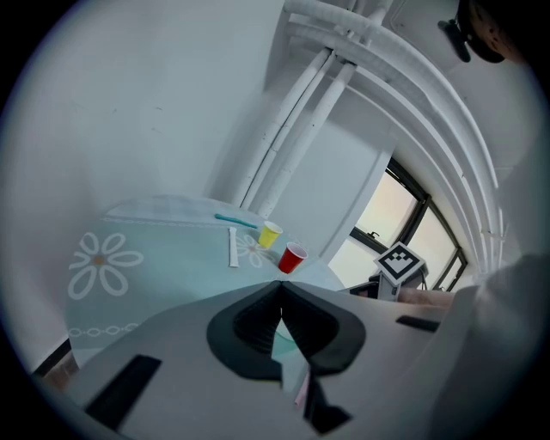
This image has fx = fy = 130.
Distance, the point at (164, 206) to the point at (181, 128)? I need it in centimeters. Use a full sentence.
From the point at (164, 206) to the point at (181, 128) it is 37.3 centimetres.

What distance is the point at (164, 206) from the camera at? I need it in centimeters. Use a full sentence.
In this image, the depth of the point at (164, 206) is roughly 32.9 centimetres.

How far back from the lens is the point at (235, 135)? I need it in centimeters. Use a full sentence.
In camera coordinates, the point at (235, 135) has a depth of 83.1 centimetres.

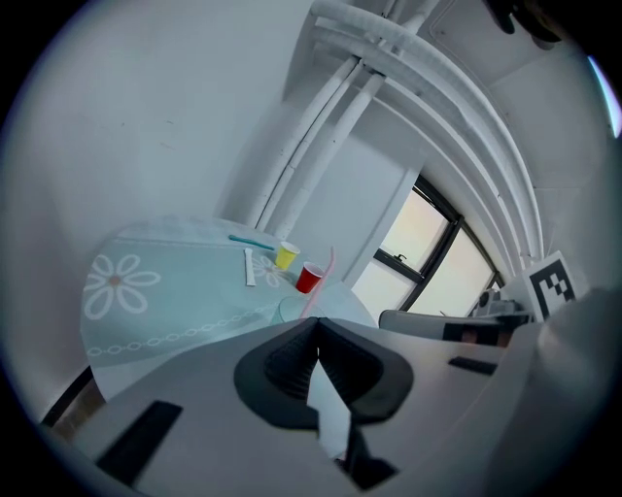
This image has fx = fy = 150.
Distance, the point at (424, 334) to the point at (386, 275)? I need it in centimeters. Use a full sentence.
From the point at (424, 334) to the point at (386, 275) it is 151.8 centimetres.

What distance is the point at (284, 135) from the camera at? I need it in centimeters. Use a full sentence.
In this image, the depth of the point at (284, 135) is roughly 80.8 centimetres.

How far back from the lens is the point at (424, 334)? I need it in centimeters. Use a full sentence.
In camera coordinates, the point at (424, 334) has a depth of 8.6 centimetres.

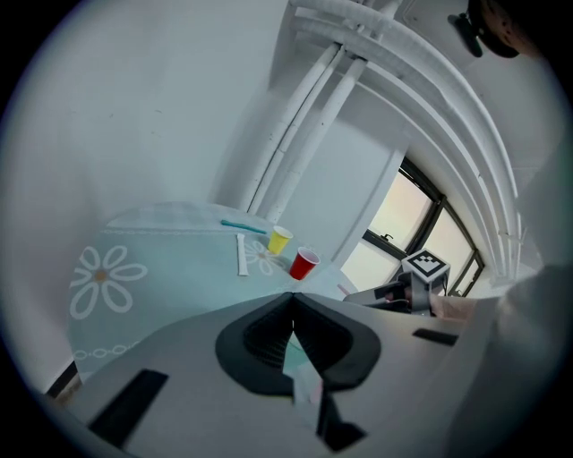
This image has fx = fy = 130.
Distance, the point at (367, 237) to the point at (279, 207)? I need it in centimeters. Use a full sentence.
From the point at (367, 237) to the point at (279, 207) it is 100.4 centimetres.

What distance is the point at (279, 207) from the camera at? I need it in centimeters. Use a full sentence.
In this image, the depth of the point at (279, 207) is roughly 72.9 centimetres.

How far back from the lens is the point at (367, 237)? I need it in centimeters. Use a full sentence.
In camera coordinates, the point at (367, 237) has a depth of 124.4 centimetres.

